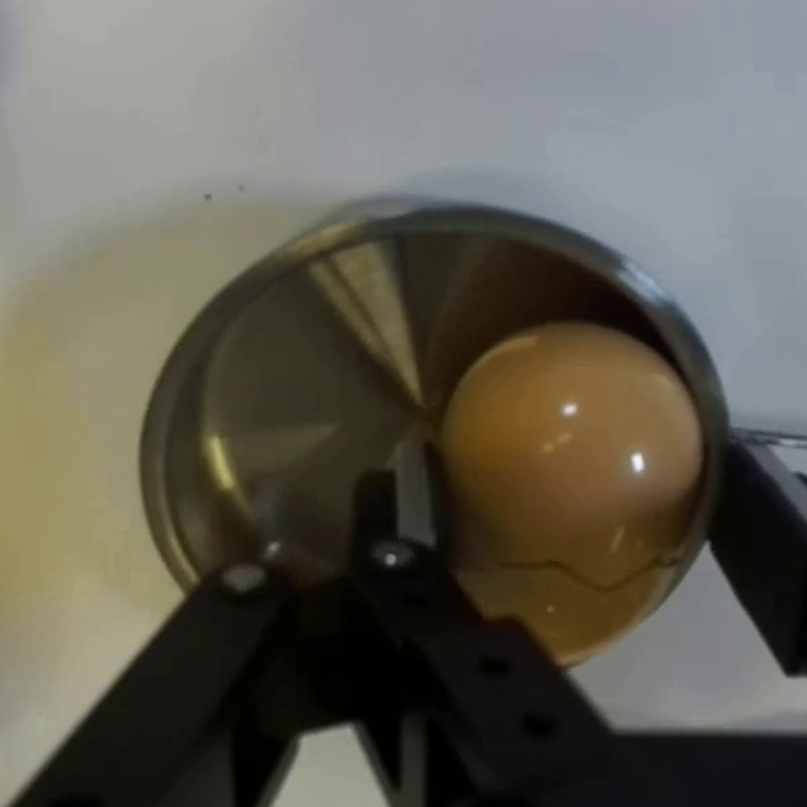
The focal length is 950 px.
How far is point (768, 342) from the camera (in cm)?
17.2
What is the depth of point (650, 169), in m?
0.159
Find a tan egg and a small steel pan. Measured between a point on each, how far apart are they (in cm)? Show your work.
Tan egg: pixel (575, 447), depth: about 14.9 cm
Small steel pan: pixel (285, 369), depth: about 17.5 cm
Difference in the image plane: about 5.0 cm
Depth difference = 17.5 - 14.9 = 2.6 cm
Straight-line distance = sqrt(difference in the image plane^2 + depth difference^2) = sqrt(5.0^2 + 2.6^2) = 5.6 cm
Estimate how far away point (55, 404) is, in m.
0.186
